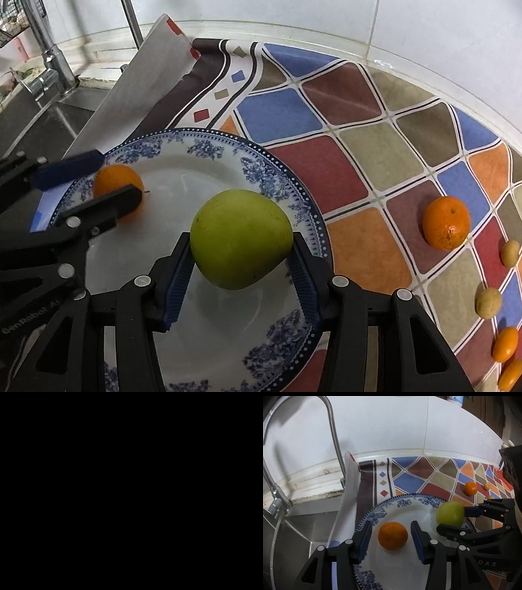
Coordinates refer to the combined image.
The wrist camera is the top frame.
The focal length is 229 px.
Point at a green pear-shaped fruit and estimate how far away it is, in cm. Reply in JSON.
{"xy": [240, 239], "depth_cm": 8.6}
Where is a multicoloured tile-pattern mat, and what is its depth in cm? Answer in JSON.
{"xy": [330, 165], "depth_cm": 17.4}
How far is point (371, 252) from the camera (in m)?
0.131
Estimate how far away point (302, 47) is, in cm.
20.6
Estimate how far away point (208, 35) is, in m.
0.251
